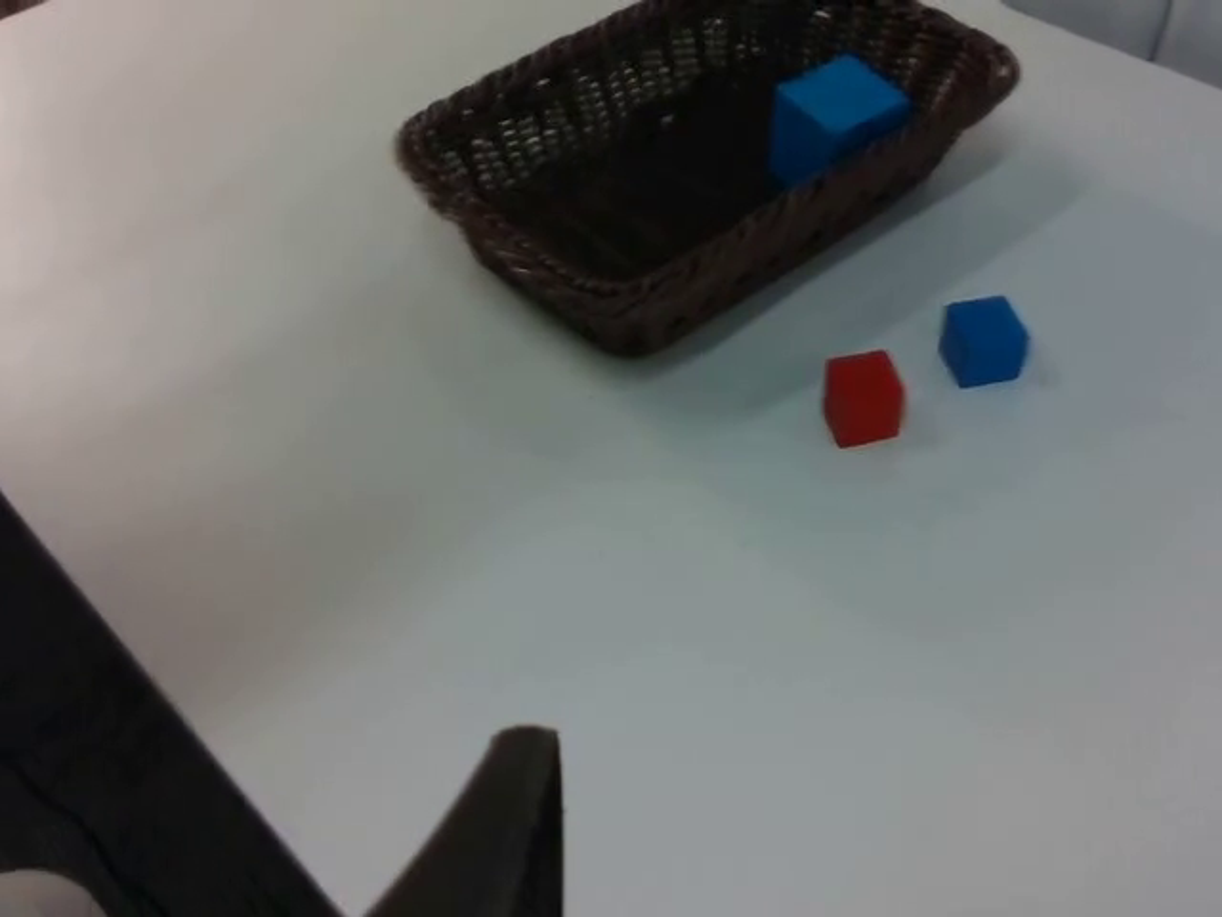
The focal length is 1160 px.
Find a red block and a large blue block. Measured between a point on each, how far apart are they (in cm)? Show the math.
Red block: at (863, 398), depth ≈ 51.4 cm
Large blue block: at (835, 115), depth ≈ 58.6 cm
Gap across the image ≈ 14.7 cm
Depth gap = 58.6 − 51.4 = 7.2 cm
Straight-line distance = √(gap across the image² + depth gap²) = √(14.7² + 7.2²) = 16.4 cm
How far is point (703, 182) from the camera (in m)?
0.648
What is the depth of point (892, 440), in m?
0.530
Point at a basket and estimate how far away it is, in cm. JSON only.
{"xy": [631, 287], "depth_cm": 50.9}
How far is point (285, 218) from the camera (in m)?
0.666
